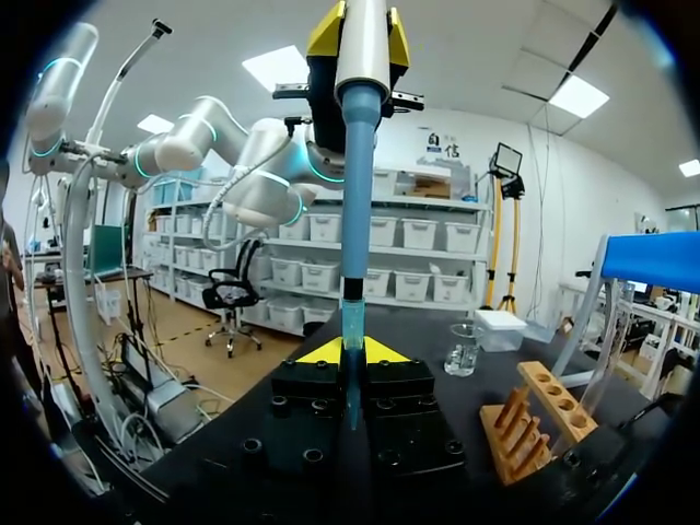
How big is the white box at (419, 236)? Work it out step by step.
Real size: about 22.7 cm
Edge pixels: (419, 220), (419, 248)
Apparent size = 248 - 220 = 28 px
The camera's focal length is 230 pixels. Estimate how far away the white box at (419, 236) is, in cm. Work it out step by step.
Depth = focal length * real size / apparent size = 230 * 22.7 / 28 = 186.5 cm
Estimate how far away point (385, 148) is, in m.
2.317
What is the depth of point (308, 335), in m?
1.773
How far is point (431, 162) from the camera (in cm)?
221.5
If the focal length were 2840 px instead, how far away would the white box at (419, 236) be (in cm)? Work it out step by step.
Depth = focal length * real size / apparent size = 2840 * 22.7 / 28 = 2302.4 cm
